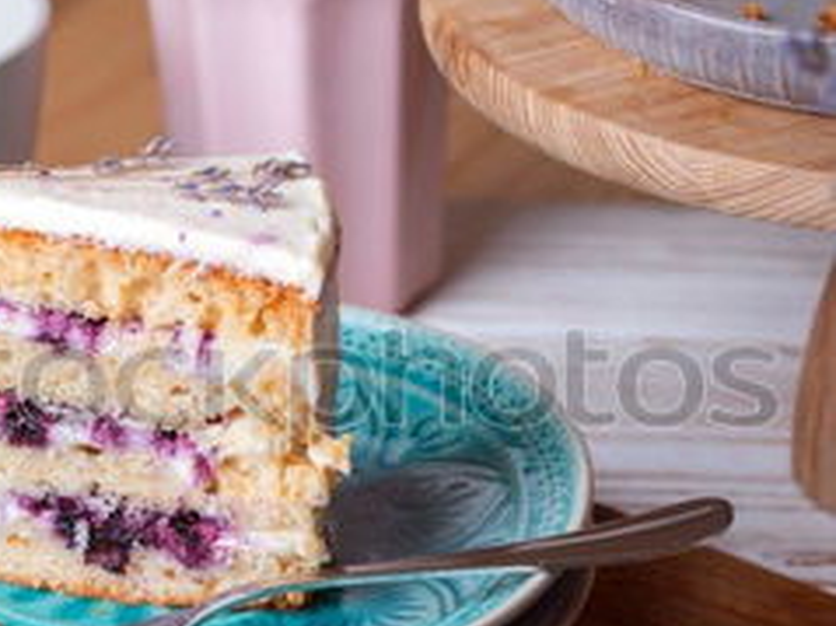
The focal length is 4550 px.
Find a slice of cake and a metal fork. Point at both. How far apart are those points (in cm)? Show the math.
Slice of cake: pixel (134, 375), depth ≈ 105.7 cm
Metal fork: pixel (355, 575), depth ≈ 101.2 cm
Gap across the image ≈ 6.7 cm
Depth gap = 105.7 − 101.2 = 4.5 cm
Distance = √(gap across the image² + depth gap²) = √(6.7² + 4.5²) = 8.1 cm
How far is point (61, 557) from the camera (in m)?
1.07
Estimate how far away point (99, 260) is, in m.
1.04
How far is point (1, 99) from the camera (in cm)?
117.7
